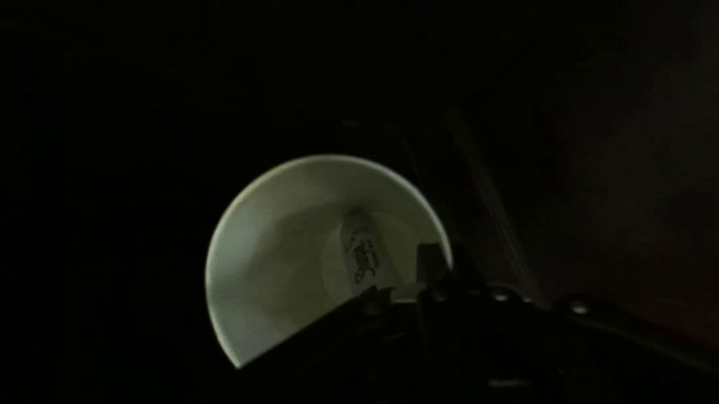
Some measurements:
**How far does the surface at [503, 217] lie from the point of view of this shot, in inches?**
It's about 10.0 inches away.

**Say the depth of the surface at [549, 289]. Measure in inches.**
About 9.6 inches.

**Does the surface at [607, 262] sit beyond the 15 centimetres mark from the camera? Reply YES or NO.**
YES

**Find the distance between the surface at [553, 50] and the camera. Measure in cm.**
About 24.5 centimetres.

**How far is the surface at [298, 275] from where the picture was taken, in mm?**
The surface at [298, 275] sits about 210 millimetres away.

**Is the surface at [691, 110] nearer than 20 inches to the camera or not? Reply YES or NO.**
YES

